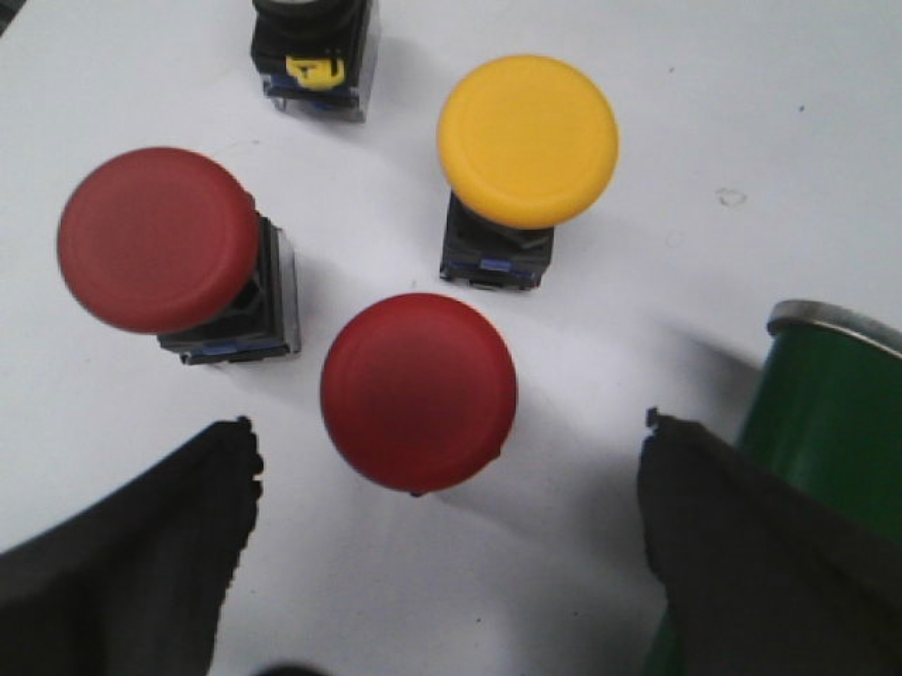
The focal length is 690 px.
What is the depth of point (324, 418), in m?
0.135
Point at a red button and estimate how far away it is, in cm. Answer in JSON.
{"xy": [417, 390], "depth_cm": 13.3}
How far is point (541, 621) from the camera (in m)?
0.196
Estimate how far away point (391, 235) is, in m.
0.216
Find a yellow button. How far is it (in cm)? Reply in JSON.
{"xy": [527, 127], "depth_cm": 14.4}
